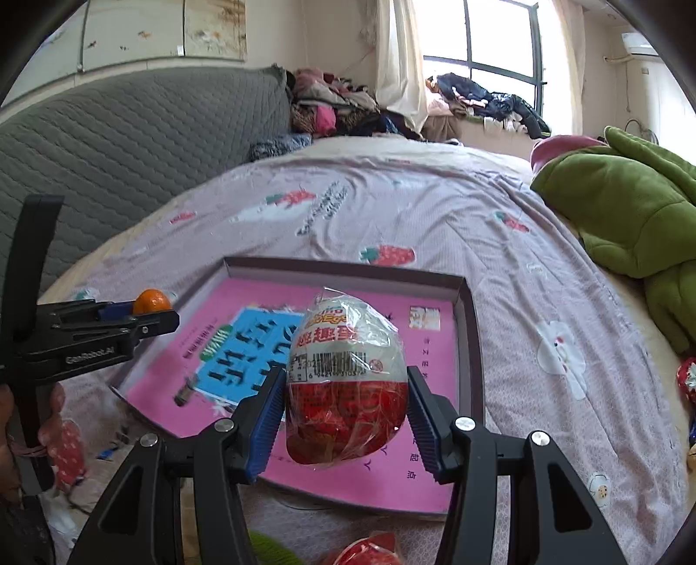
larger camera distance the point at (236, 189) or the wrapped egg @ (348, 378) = point at (236, 189)
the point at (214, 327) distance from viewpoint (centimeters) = 26.5
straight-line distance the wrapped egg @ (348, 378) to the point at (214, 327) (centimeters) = 22.5
